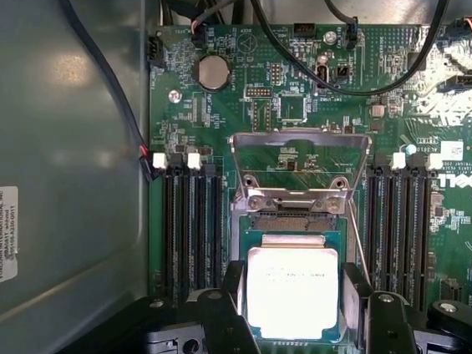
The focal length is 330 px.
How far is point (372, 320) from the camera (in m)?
0.091
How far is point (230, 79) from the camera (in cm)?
20.2
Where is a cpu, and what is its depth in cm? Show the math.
Pixel: (291, 297)
Opposite edges: (292, 235), (292, 339)
Span in pixels = 339 - 235 = 104 px
Physical span ≈ 4.3 cm
Depth = focal length · physical span / span in pixels = 330 · 4.3 / 104 = 13.6 cm
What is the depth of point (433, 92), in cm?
19.6
